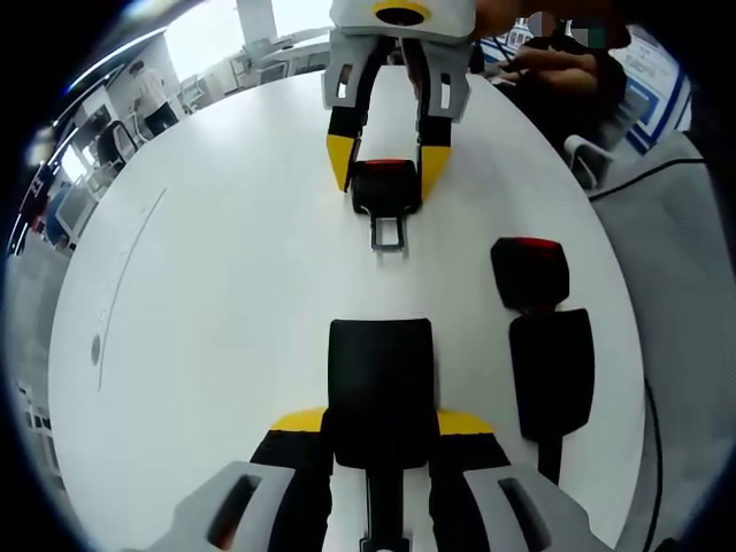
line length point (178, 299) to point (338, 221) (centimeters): 15
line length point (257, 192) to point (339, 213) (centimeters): 9
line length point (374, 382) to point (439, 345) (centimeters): 5
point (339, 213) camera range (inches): 7
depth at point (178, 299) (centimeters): 15
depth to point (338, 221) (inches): 7
